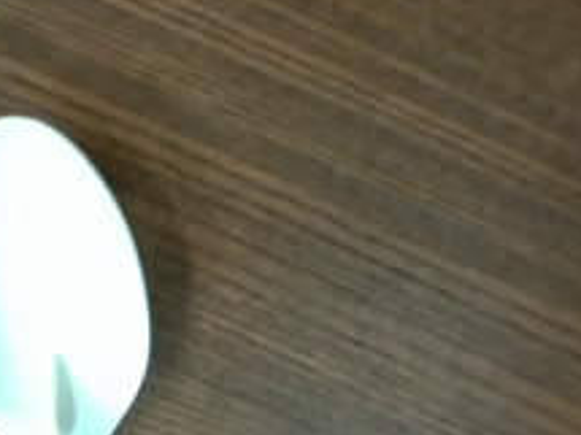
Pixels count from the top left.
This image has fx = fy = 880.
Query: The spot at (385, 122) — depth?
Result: approx. 16.2 cm
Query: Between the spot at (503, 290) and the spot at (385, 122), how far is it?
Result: approx. 3.9 cm
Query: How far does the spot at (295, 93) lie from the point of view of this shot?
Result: approx. 15.7 cm
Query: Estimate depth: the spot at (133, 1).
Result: approx. 14.9 cm
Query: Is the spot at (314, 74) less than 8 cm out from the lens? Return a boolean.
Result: false
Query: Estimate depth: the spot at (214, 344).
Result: approx. 16.3 cm
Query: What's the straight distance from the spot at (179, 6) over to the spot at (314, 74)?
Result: approx. 2.6 cm
